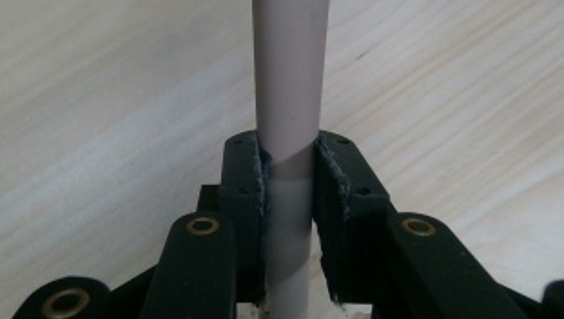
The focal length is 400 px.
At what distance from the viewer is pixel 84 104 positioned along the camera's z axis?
0.520 ft

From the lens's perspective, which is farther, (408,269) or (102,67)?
(102,67)

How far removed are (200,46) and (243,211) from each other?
111 mm

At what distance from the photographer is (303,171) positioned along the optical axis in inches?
3.81

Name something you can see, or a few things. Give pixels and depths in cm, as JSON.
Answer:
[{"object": "light utensil", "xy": [289, 58], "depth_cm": 7.9}]

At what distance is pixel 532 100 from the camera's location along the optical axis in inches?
6.78

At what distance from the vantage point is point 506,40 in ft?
0.579

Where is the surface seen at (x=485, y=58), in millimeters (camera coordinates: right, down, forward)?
(87, -44, 174)

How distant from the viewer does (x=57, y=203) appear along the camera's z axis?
0.494 feet

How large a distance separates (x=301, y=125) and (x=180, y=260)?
4.1cm

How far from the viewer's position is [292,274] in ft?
0.360

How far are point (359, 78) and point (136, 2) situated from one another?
0.342ft

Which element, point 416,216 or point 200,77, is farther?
point 200,77

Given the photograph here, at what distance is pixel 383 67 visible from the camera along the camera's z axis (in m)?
0.170

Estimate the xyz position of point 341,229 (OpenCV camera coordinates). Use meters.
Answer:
(0.012, 0.014, 0.080)

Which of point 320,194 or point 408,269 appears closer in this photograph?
point 408,269

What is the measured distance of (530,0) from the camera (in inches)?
7.13

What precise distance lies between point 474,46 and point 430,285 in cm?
14.7
